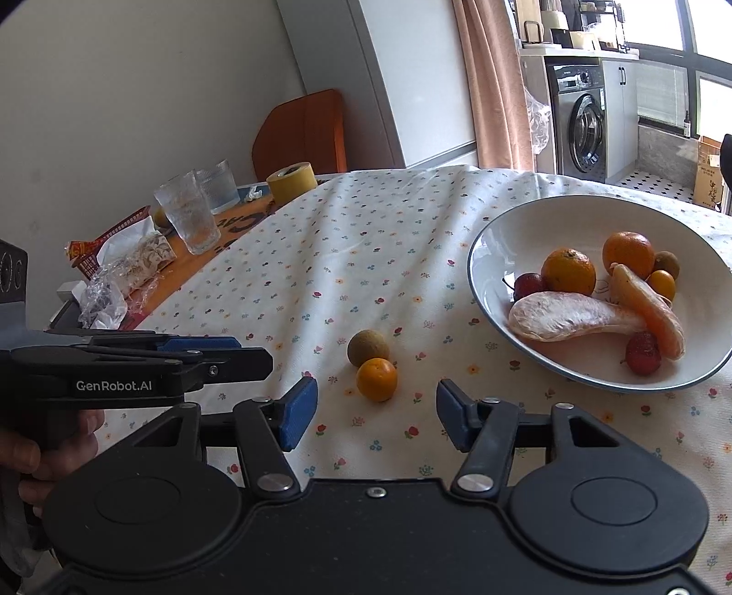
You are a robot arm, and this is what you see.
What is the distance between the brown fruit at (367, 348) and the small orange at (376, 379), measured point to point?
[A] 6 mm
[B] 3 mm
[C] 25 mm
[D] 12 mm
C
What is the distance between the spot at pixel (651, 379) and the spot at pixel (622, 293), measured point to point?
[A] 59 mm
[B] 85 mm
A
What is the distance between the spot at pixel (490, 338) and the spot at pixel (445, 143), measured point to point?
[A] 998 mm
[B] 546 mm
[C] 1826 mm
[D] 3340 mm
A
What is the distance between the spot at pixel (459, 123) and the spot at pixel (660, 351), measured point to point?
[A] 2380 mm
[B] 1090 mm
B
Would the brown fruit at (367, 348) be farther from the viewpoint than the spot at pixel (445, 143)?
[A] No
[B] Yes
A
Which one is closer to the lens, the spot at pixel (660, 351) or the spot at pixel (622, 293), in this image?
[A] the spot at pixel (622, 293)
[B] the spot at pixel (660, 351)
B
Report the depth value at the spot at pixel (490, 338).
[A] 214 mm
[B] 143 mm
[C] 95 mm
A
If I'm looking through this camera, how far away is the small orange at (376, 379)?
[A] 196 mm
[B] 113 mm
A
